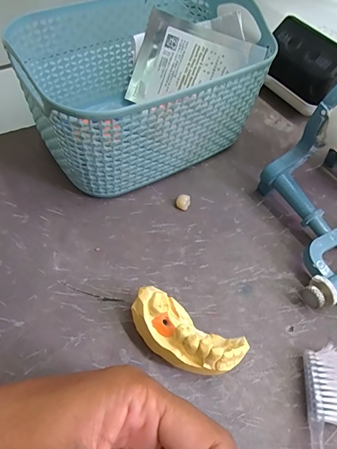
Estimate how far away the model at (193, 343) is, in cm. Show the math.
Opposite edges: (131, 304), (238, 365)
Physical span: about 6.5 cm
Span in the image = sqrt((238 - 131)^2 + (365 - 304)^2) = 123 px
Focal length: about 350 px
Distance = focal length * physical span / span in the image = 350 * 6.5 / 123 = 18.5 cm
